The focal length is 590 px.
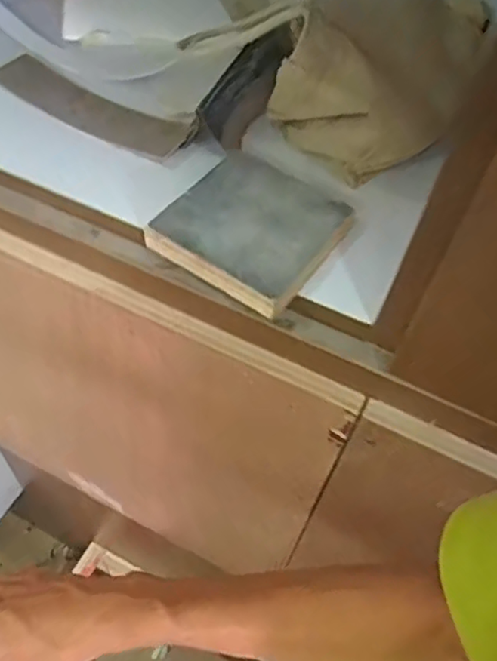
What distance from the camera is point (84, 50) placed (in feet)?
1.860

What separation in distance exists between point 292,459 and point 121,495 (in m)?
0.404

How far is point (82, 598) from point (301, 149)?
1.251ft

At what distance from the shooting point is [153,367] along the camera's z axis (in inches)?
20.81

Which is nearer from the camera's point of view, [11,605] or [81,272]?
[11,605]

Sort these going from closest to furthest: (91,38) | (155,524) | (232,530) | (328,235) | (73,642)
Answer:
1. (73,642)
2. (328,235)
3. (91,38)
4. (232,530)
5. (155,524)

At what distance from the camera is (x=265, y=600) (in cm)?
37.1

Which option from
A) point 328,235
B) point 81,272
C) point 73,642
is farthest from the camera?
point 81,272

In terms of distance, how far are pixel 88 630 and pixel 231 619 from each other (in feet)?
0.289

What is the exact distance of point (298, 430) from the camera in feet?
1.575

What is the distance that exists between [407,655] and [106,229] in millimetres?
356

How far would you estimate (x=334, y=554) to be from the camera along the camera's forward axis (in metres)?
0.617

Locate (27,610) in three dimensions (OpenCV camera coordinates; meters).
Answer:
(-0.136, 0.172, 0.360)

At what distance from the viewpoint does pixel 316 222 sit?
16.76 inches

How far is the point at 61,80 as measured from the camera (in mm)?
527

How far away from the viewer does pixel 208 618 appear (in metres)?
0.369

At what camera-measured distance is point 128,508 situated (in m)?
0.872

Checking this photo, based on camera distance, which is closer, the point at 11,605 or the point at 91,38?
the point at 11,605

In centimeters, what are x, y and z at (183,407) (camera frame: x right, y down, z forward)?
(-6.3, 7.4, 56.8)

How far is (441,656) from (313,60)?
1.262 feet

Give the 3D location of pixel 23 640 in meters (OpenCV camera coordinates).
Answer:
(-0.137, 0.189, 0.356)

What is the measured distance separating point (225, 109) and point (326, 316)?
0.620ft
